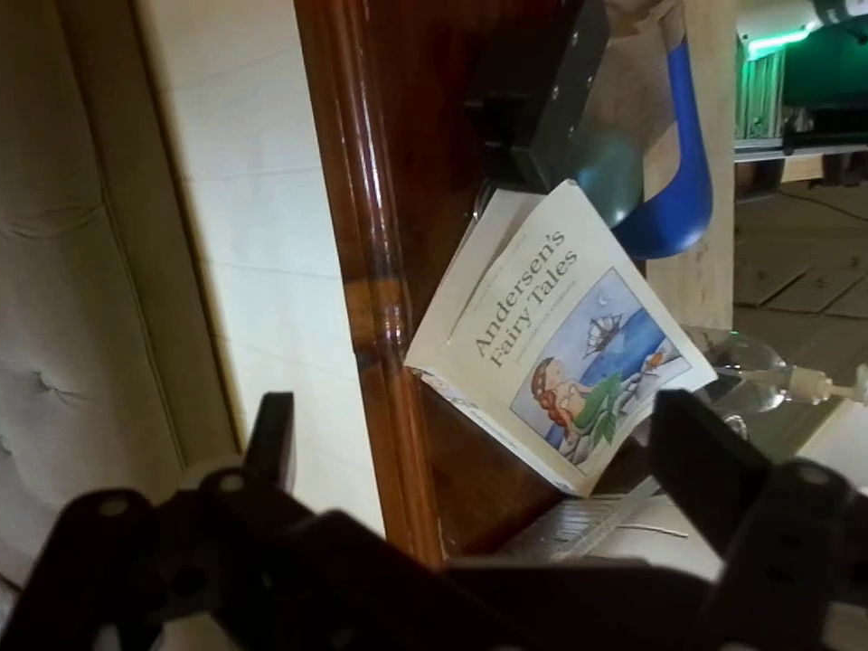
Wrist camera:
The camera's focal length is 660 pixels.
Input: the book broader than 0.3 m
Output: No.
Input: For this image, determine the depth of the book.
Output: Roughly 0.393 m.
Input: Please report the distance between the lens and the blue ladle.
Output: Roughly 0.425 m.
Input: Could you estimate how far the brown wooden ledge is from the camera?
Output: Roughly 0.341 m.
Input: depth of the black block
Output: Roughly 0.321 m.
